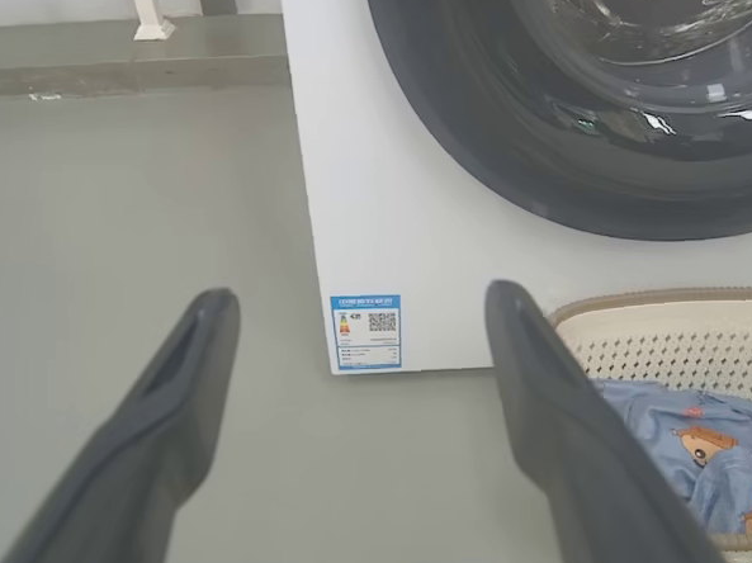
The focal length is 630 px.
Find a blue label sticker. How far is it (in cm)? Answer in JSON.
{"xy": [365, 317], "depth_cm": 56.6}
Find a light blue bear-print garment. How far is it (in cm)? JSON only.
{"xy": [738, 463], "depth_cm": 45.2}
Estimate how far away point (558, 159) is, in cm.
44.9
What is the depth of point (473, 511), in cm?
52.2
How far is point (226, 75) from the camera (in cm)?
114.2
